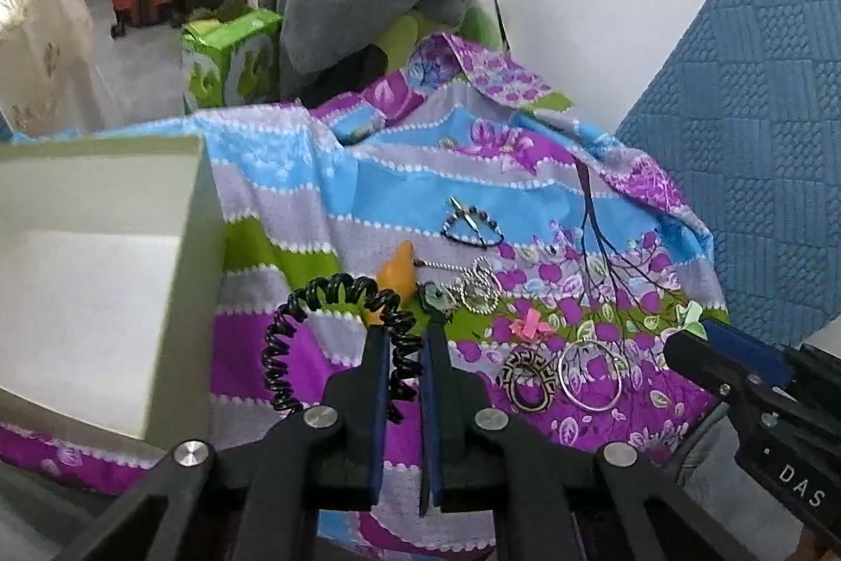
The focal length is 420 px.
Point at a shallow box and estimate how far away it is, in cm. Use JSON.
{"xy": [52, 296], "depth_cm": 24.2}
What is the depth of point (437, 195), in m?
0.389
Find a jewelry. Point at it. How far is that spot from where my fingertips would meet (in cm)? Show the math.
Where the fingertips would meet: pixel (403, 339), depth: about 13.1 cm
Jewelry: pixel (463, 213), depth: about 37.7 cm
Forward = object depth - fingertip depth = 37.7 - 13.1 = 24.6 cm
Right of the fingertips: about 5.4 cm
Down from the fingertips: about -5.0 cm
Total distance = sqrt(forward^2 + right^2 + down^2) = sqrt(24.6^2 + 5.4^2 + (-5.0)^2) = 25.7 cm
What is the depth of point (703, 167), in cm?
37.1
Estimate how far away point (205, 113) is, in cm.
38.7
